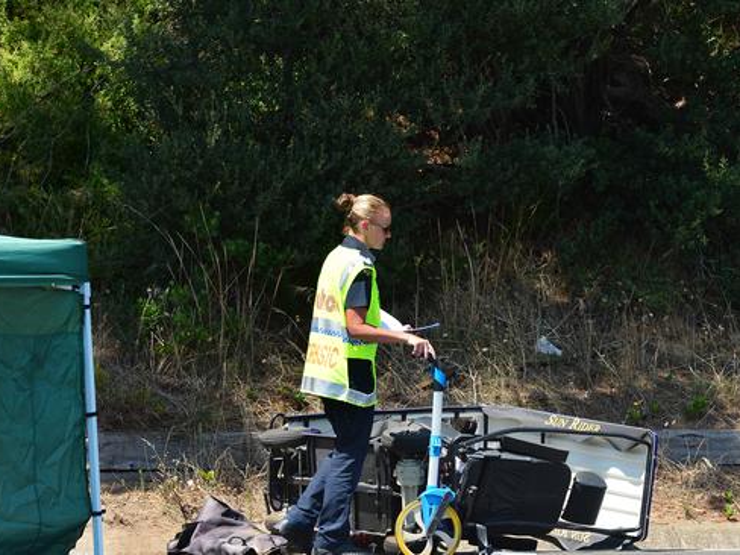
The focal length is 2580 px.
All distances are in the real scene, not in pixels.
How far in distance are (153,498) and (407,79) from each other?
519cm

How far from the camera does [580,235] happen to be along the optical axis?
76.4 feet

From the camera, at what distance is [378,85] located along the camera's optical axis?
70.2 feet

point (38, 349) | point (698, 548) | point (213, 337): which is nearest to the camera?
point (38, 349)

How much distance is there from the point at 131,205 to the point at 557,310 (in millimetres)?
4166

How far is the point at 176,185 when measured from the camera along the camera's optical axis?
20.7 meters

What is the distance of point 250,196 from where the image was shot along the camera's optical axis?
825 inches

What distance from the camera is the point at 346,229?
14486mm

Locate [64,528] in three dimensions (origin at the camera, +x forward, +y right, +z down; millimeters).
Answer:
(13520, -1603, 1317)

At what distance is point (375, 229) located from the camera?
14315 mm

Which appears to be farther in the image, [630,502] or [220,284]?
[220,284]

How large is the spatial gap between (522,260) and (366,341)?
956 centimetres

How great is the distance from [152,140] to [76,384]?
867 centimetres

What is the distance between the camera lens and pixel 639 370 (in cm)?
2176

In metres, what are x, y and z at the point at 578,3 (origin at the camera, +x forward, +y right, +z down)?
(21.86, 1.77, -2.32)

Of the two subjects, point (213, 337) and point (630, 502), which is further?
point (213, 337)

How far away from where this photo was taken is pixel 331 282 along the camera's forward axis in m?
14.2

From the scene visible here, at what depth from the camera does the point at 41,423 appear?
13.6 meters

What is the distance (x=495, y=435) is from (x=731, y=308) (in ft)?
30.9

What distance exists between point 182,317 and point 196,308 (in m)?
0.42

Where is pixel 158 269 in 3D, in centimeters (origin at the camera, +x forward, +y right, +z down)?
(2171, -178, -7)

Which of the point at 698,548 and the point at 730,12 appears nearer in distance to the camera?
the point at 698,548

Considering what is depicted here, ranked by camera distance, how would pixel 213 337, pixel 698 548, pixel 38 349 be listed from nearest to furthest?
1. pixel 38 349
2. pixel 698 548
3. pixel 213 337
